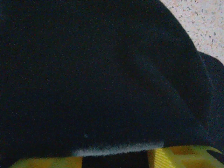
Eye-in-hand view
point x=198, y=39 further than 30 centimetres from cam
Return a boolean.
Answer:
false
